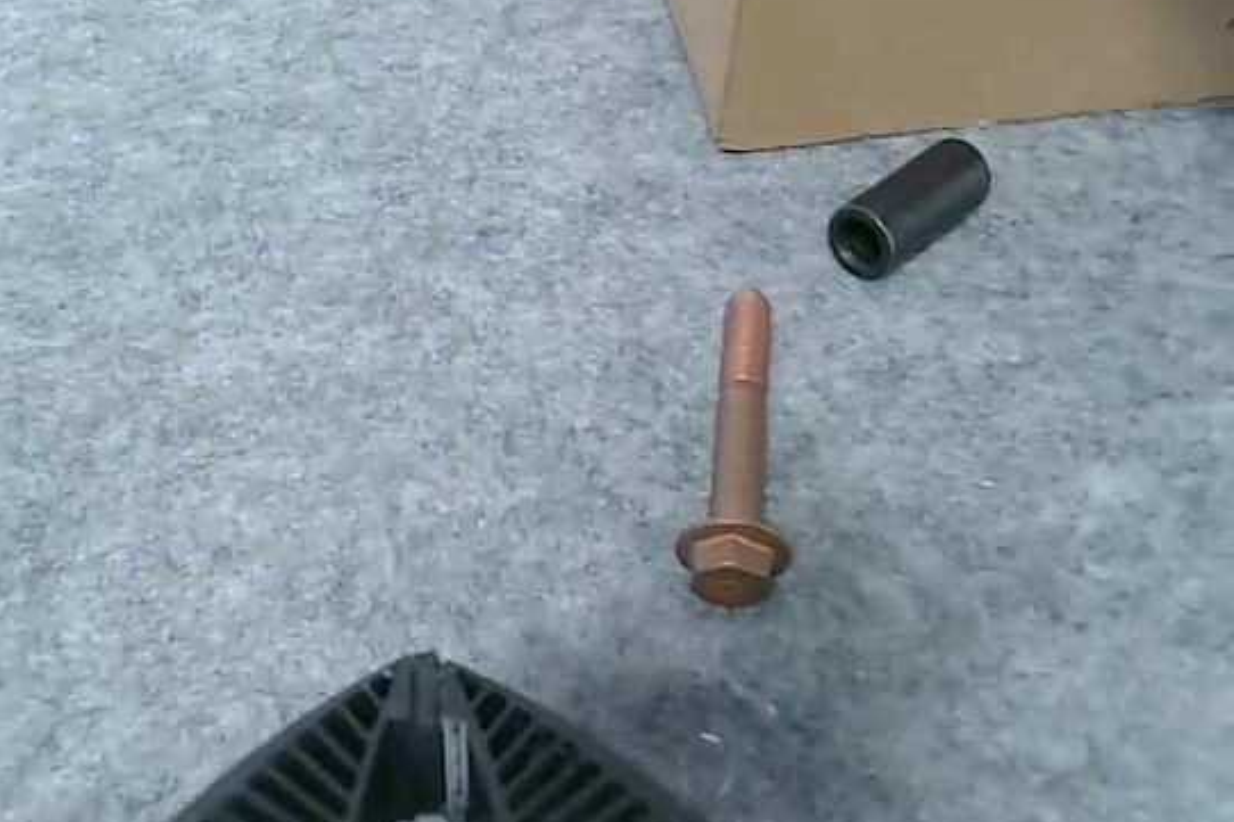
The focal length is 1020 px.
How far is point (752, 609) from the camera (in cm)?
19.6
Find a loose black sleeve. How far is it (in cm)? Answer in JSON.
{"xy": [909, 208], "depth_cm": 22.5}
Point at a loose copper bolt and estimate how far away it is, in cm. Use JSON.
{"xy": [738, 454], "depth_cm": 20.1}
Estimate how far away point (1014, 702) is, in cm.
18.4
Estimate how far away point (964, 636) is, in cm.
19.1
